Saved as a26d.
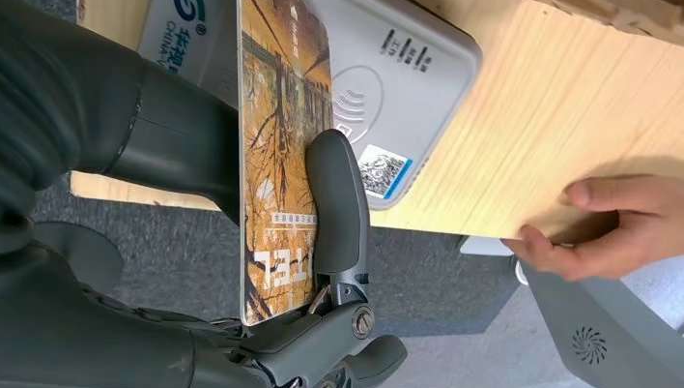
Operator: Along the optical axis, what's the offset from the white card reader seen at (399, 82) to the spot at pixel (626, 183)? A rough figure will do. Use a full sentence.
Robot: The front-to-back separation from the white card reader seen at (399, 82) back to the spot at pixel (626, 183) is 11 cm.
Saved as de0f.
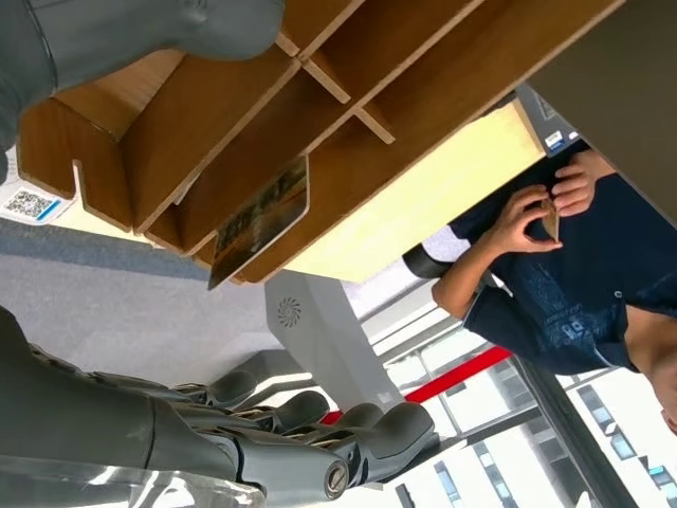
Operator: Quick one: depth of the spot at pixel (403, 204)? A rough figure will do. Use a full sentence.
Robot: The spot at pixel (403, 204) appears at a camera distance of 51 cm.
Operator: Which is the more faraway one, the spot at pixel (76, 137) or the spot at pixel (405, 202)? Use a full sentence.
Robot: Of the spot at pixel (76, 137) and the spot at pixel (405, 202), the more distant from the viewpoint is the spot at pixel (405, 202).
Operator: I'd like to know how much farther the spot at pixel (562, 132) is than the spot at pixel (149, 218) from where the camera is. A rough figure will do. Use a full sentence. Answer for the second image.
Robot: The spot at pixel (562, 132) sits deeper in the scene than the spot at pixel (149, 218), by 31 cm.
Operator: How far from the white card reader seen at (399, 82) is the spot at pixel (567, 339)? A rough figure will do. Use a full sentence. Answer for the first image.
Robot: The distance separating the spot at pixel (567, 339) and the white card reader seen at (399, 82) is roughly 119 cm.
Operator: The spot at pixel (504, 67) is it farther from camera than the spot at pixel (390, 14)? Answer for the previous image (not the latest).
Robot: Yep
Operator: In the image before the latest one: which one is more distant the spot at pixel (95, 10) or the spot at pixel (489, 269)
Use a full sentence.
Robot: Comparing the spot at pixel (489, 269) and the spot at pixel (95, 10), the more distant object is the spot at pixel (489, 269).
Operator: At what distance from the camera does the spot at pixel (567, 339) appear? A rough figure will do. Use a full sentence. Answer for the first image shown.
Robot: The depth at the spot at pixel (567, 339) is 111 cm.
